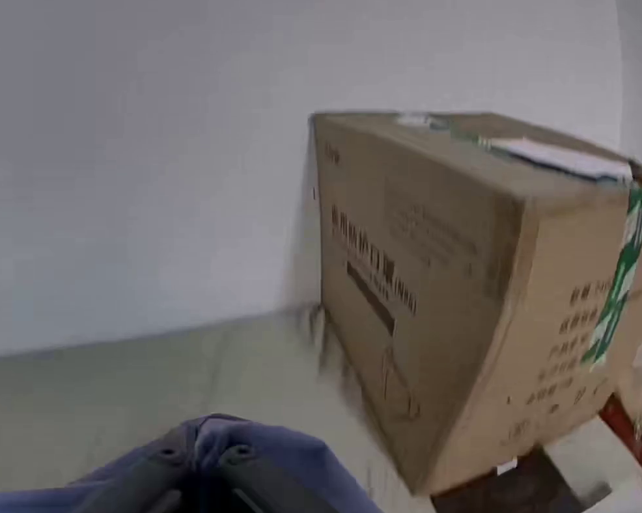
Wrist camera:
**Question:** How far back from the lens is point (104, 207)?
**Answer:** about 73.4 cm

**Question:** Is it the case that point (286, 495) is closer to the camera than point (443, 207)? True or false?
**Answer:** true

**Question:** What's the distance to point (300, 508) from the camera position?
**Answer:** about 6.6 cm

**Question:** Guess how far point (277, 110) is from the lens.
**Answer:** about 78.9 cm

